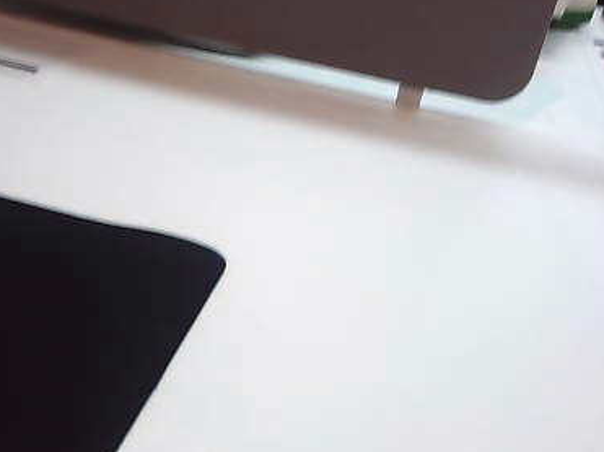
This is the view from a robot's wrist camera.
- the point at (339, 213) distance from lens: 0.507 m
- the point at (505, 168) distance from lens: 0.627 m
- the point at (57, 160) distance from lens: 0.506 m
- the point at (70, 93) distance from lens: 0.616 m
